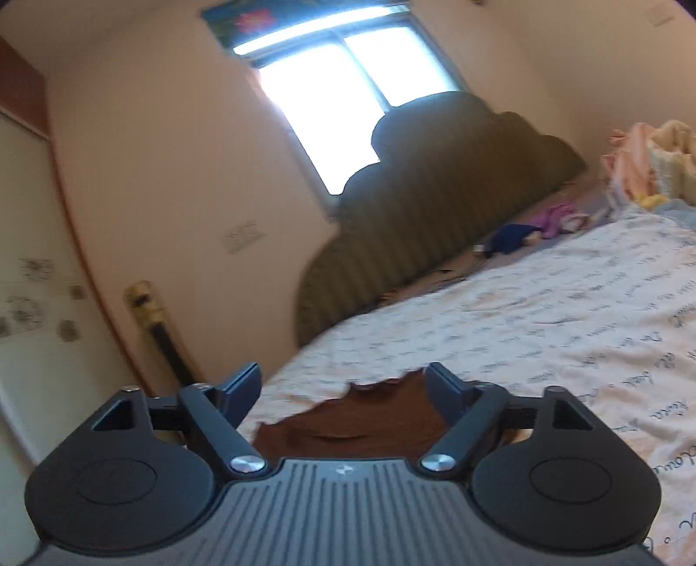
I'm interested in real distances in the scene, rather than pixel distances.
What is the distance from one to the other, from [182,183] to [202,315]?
593mm

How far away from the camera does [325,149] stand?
1425 millimetres

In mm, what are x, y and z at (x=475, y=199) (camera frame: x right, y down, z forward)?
(656, -457, 1470)

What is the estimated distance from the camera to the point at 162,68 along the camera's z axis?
119.9cm

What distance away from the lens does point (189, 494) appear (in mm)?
45

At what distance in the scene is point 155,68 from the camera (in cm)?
119.1

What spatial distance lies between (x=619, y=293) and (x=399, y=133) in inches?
50.93

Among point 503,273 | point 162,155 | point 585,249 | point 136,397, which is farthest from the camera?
point 162,155

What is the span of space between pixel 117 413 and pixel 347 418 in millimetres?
483

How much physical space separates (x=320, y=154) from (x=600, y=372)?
1.417 meters

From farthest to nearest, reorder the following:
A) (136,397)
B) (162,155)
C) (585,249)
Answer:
(162,155) → (585,249) → (136,397)

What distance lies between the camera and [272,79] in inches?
53.29

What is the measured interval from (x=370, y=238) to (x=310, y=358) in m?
0.691

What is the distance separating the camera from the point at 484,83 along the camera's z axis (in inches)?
60.83

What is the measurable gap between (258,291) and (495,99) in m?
1.734

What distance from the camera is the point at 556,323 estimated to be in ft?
1.428

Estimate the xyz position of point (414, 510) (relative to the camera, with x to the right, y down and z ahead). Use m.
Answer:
(0.012, 0.036, 0.045)

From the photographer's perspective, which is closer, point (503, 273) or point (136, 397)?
point (136, 397)

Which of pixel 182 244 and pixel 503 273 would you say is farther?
pixel 182 244

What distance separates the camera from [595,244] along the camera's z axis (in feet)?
1.727

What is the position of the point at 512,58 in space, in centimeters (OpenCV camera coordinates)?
(117.3, -161.3, 158.6)

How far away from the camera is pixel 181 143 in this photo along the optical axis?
1.254 metres

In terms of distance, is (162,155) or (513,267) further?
(162,155)
